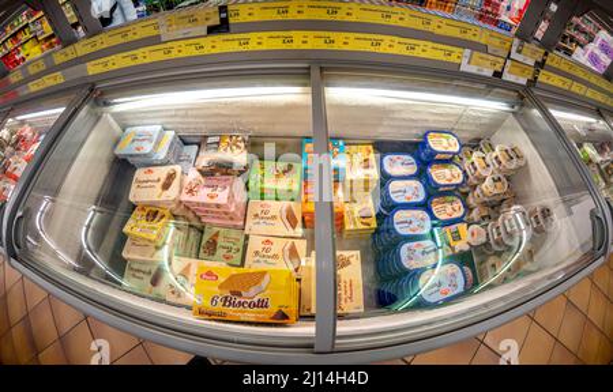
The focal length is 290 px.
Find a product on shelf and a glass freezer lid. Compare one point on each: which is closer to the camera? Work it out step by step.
Product on shelf: at (245, 294), depth ≈ 68.1 cm
Glass freezer lid: at (447, 199), depth ≈ 101.4 cm
Compare the depths: 68.1 < 101.4
Closer to the camera: product on shelf
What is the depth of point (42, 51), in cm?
87.2
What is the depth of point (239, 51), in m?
0.794
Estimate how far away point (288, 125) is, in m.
1.054
